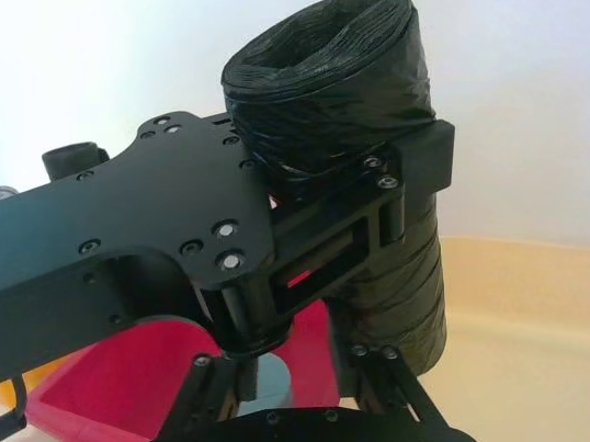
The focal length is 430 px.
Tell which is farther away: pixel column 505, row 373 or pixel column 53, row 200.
pixel column 505, row 373
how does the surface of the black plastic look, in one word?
wrinkled
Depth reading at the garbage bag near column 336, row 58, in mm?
95
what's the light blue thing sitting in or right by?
the pinkish-red container
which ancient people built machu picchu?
the inca
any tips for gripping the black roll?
hold it firmly around the middle without squeezing so hard that the thin plastic tears.
